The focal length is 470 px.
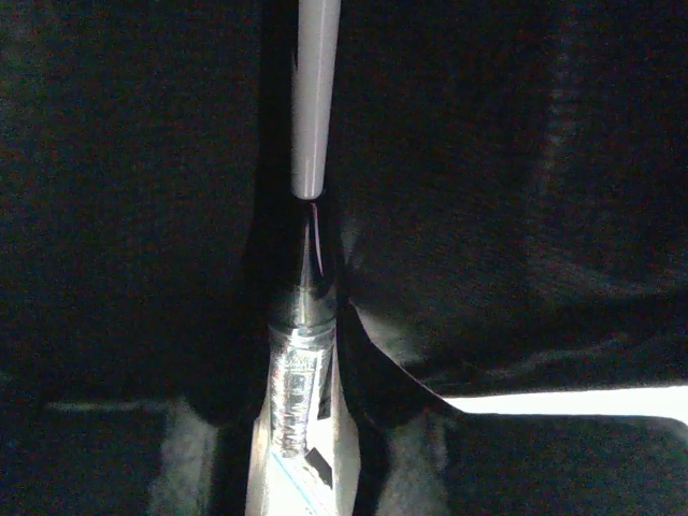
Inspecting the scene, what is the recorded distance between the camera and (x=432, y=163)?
9.5cm

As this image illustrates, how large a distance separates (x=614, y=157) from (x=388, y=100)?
0.043m

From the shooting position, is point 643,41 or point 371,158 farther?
point 371,158

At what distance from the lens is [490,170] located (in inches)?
3.70

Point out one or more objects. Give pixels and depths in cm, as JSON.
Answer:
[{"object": "held racquet", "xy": [314, 97], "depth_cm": 8.6}]

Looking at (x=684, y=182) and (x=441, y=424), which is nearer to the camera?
(x=441, y=424)

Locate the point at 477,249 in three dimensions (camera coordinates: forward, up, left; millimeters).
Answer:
(108, 2, -30)

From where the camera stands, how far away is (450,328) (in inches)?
4.95

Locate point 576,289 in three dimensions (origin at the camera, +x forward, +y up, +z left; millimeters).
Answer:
(110, -7, -53)

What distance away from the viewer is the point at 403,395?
0.263 feet

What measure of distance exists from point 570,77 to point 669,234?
0.041 meters

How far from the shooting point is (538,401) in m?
0.140

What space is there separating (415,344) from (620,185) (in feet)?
0.209

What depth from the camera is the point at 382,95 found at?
87mm

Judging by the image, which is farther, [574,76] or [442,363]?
[442,363]

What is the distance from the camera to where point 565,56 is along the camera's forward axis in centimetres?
7.7

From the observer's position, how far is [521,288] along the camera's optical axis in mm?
113
